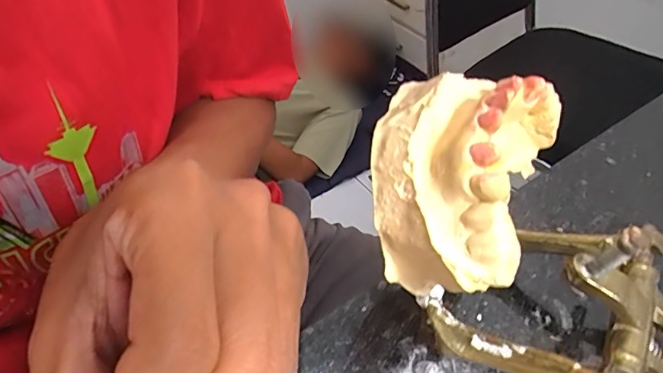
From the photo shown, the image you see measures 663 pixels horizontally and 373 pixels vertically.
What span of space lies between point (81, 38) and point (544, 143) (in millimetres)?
201

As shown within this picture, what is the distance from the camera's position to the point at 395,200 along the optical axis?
0.380 feet

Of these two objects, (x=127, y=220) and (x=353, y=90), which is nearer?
(x=127, y=220)

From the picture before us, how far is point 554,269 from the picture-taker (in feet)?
0.559

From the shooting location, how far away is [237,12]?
286 mm

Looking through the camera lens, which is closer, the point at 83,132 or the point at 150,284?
the point at 150,284

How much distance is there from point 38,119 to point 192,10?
0.097m

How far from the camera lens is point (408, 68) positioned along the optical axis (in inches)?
63.09

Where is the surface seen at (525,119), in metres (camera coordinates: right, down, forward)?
(0.053, -0.018, 0.124)

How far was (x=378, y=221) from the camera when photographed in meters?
0.121

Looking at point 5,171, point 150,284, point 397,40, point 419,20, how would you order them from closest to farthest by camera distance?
point 150,284, point 5,171, point 419,20, point 397,40

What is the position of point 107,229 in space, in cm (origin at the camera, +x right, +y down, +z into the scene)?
(-5.6, 1.1, 11.4)

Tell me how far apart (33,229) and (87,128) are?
0.059 m

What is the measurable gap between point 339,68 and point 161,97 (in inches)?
56.31

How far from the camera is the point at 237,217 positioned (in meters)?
0.127

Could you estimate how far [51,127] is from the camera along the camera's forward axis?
0.214 meters

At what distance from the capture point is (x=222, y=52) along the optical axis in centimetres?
30.4

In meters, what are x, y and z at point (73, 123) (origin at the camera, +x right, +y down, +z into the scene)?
(-0.125, -0.031, 0.221)

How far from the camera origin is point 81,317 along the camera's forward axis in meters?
0.125

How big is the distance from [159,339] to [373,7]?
63.59 inches

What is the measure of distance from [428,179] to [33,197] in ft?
0.668

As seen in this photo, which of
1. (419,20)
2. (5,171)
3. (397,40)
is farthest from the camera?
(397,40)

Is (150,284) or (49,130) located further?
(49,130)
